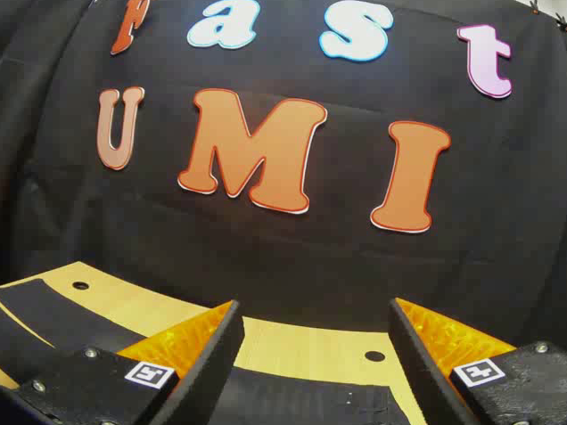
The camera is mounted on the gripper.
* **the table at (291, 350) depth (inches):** 25.0
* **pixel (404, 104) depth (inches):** 24.2
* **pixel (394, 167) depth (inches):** 25.3
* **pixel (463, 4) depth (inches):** 20.5
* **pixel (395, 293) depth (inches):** 28.2
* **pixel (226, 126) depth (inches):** 26.9
